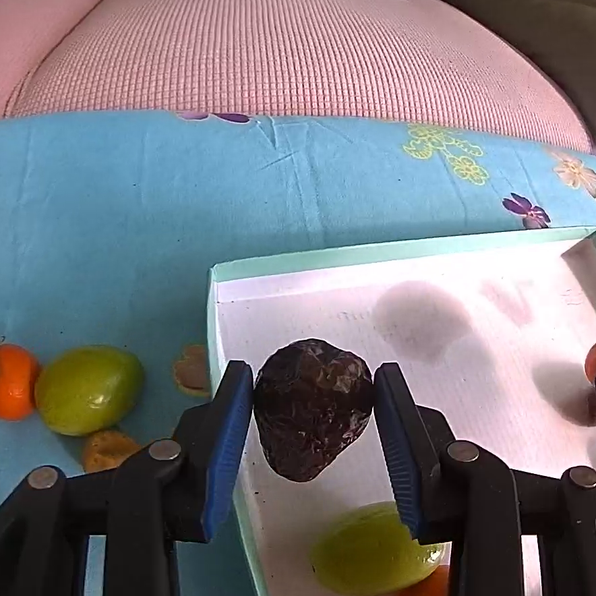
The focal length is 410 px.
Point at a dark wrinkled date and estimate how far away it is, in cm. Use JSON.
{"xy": [313, 407], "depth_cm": 10.2}
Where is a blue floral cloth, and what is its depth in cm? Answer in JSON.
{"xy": [32, 220], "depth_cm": 21.6}
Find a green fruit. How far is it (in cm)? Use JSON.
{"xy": [87, 390], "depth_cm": 14.6}
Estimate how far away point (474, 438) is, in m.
0.19
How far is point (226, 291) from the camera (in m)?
0.20
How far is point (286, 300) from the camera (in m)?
0.22
